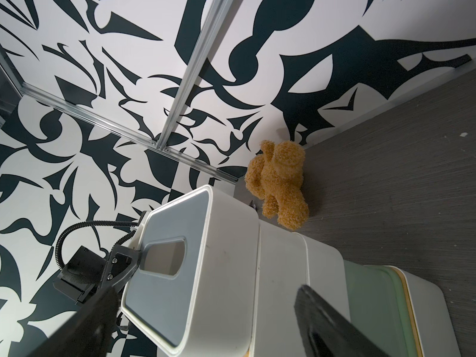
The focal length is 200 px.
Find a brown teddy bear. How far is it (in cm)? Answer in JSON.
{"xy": [289, 205], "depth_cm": 48.5}
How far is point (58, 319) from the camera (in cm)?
64.5
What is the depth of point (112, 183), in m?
0.812
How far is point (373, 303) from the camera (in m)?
0.228
